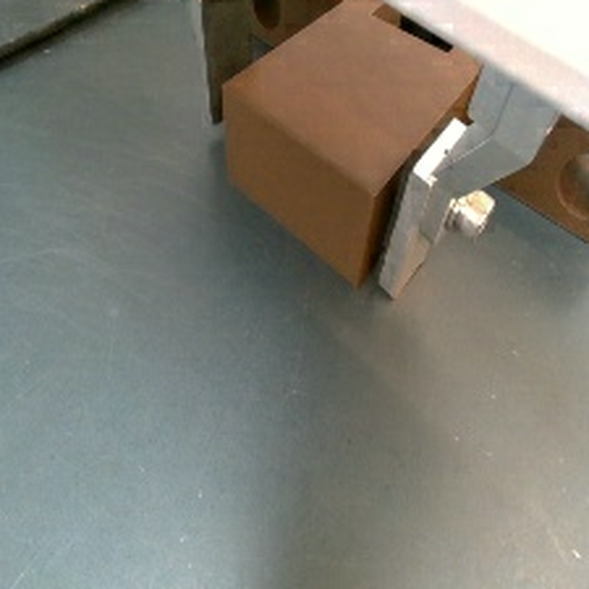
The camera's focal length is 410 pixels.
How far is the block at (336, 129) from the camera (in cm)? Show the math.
Actual size ≈ 5.9 cm
Endpoints: (239, 77), (405, 167)
Size in pixels = √((405 - 239)² + (167 - 77)²) = 189 px
Distance = focal length · actual size / size in pixels = 410 · 5.9 / 189 = 12.8 cm
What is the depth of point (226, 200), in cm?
15.2
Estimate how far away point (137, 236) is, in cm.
14.1
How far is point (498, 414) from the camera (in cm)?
11.1
